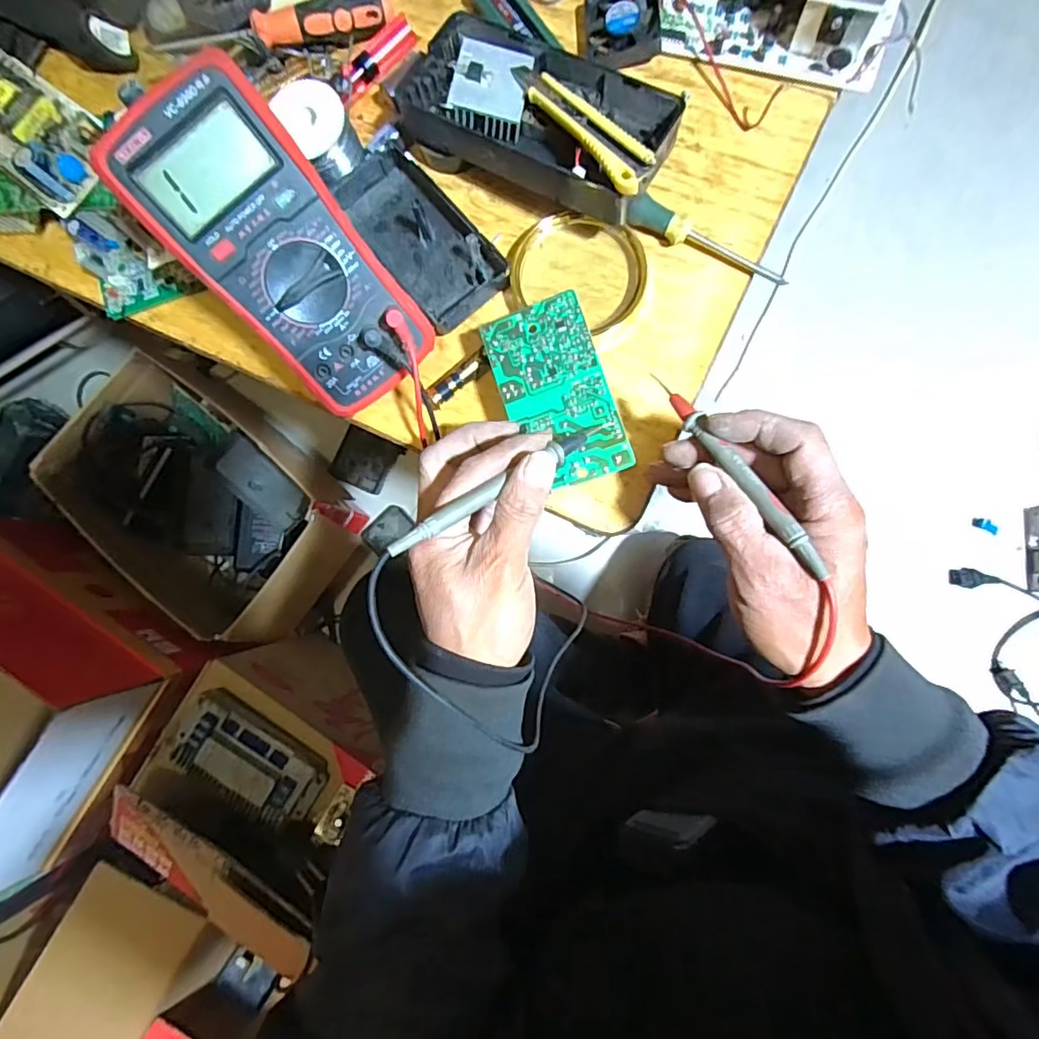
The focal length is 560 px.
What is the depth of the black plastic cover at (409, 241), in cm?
38.4
